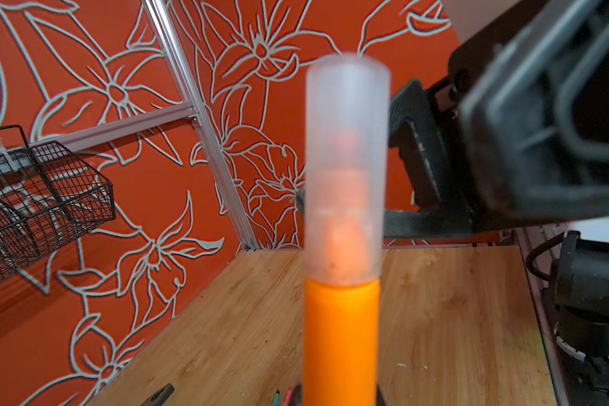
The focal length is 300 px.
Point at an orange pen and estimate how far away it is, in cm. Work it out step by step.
Pixel: (341, 364)
Opposite edges: (305, 280), (378, 281)
Apparent size = sqrt((378 - 305)**2 + (281 - 280)**2) = 73 px
Actual size ~ 1.3 cm
Distance from the camera = focal length * actual size / apparent size = 300 * 1.3 / 73 = 5.3 cm
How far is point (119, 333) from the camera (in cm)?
61.9
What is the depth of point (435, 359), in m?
0.427
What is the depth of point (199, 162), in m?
0.819
